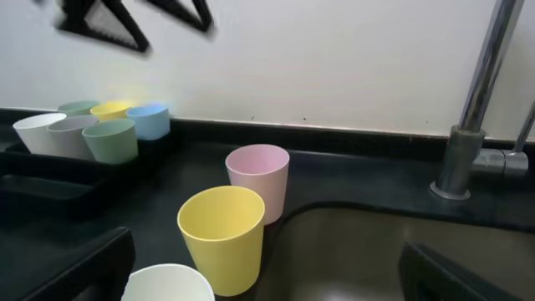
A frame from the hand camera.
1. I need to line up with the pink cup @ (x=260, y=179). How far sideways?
left by 0.8 inches
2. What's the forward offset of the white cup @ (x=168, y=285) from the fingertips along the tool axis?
2.4 inches
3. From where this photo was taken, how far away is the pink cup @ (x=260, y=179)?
12.3 inches
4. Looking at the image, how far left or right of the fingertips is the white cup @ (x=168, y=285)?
left by 3.6 inches
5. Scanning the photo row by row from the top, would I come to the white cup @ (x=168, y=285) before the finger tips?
no
